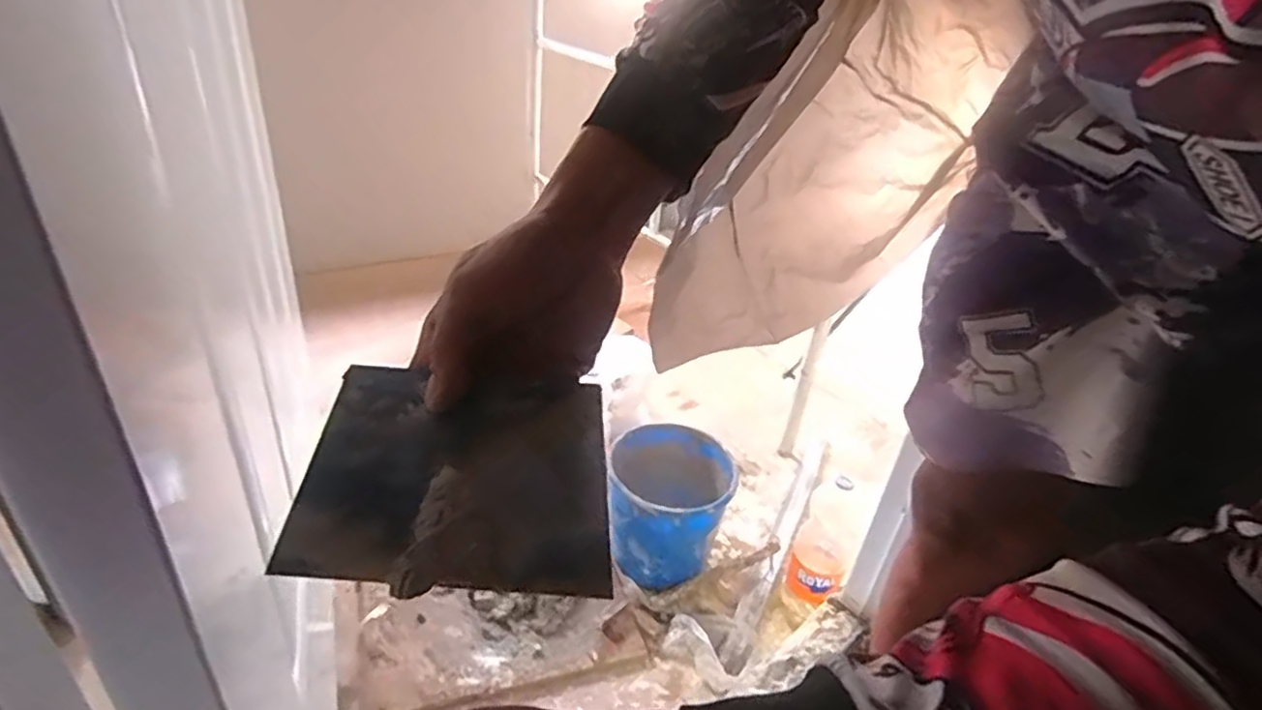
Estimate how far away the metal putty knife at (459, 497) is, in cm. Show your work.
Opposite edges: (275, 543), (611, 570)
Real span across the view ≈ 15.4 cm
Span in pixels = sqrt((611 - 275)^2 + (570 - 543)^2) = 337 px
Focal length ≈ 670 px
Depth = focal length * real span / span in pixels = 670 * 15.4 / 337 = 30.6 cm
